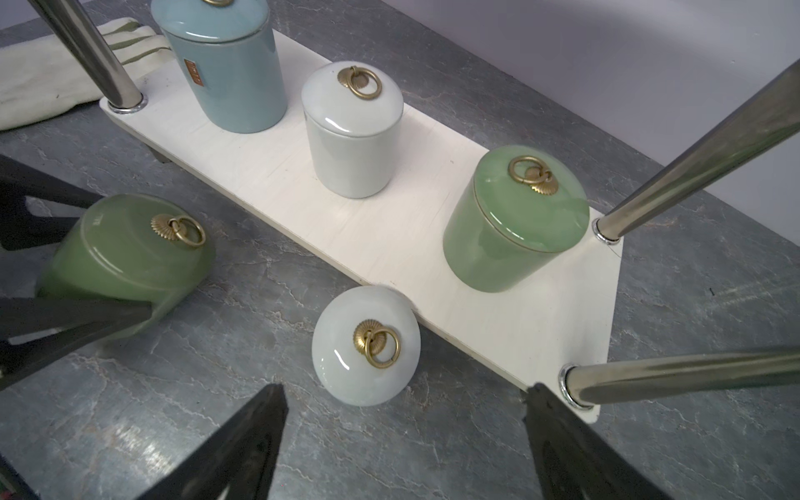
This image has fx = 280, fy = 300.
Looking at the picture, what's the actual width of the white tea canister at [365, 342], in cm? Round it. 7 cm.
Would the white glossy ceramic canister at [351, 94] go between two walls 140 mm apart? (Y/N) Y.
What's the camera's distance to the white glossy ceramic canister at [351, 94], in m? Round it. 0.19 m.
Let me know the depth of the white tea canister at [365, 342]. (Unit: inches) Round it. 7 in.
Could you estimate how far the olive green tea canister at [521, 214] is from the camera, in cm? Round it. 17 cm.
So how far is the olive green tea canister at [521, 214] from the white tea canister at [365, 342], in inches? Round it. 5 in.
